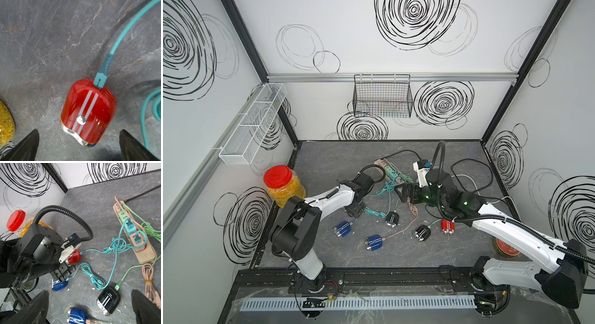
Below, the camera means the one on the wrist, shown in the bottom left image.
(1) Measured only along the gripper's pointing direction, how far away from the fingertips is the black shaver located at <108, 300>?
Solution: 10.5 centimeters
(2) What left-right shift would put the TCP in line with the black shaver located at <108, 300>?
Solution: Right 5.3 centimeters
